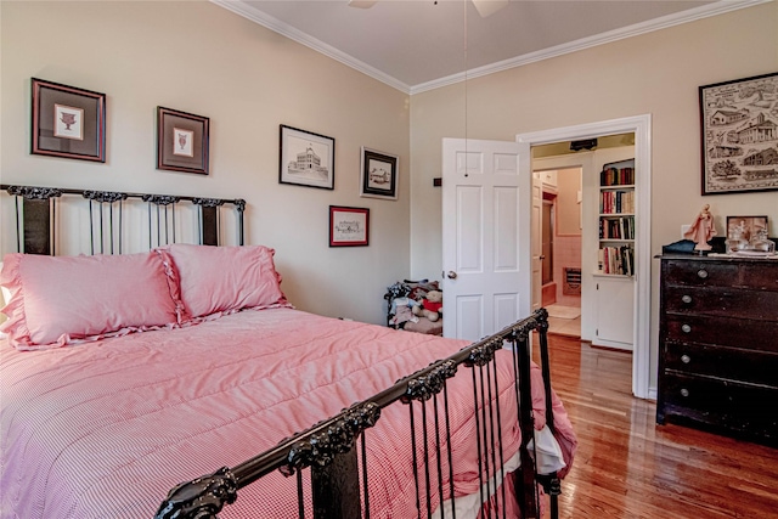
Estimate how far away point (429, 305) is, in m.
3.60
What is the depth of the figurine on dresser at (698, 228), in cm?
255.5
